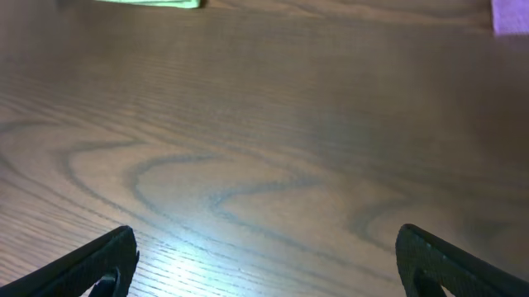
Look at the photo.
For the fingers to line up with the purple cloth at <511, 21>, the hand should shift 23.3 centimetres right.
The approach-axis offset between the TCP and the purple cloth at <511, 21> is 20.7 centimetres.
